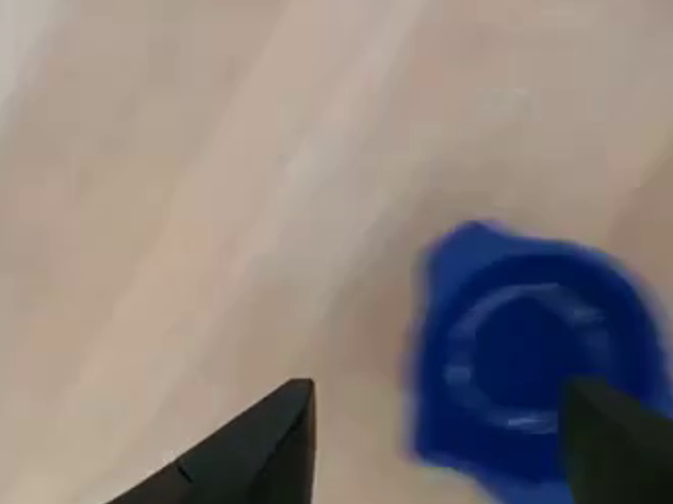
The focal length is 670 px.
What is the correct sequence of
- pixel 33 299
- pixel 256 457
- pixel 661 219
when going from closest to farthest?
pixel 256 457
pixel 661 219
pixel 33 299

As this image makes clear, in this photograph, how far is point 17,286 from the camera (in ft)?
0.563

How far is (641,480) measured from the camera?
76 millimetres

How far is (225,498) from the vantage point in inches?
2.57

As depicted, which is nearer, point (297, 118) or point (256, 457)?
point (256, 457)

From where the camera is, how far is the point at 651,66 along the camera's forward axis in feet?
0.489

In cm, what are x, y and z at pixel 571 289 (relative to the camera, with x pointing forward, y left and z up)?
(13.3, -4.8, -0.8)

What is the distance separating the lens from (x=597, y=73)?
0.495ft

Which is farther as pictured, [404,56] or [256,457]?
[404,56]

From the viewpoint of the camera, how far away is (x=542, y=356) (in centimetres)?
13.3

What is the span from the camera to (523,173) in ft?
0.503

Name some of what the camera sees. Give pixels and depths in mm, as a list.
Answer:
- cup (529, 361): 134 mm

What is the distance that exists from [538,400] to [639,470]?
2.26 inches

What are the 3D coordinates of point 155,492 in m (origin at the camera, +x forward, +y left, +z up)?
(0.067, 0.018, -0.024)

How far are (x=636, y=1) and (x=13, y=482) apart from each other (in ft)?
0.629

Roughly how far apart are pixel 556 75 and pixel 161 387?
0.120m

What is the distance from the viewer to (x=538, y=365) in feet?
0.437

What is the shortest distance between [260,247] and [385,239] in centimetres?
3.0
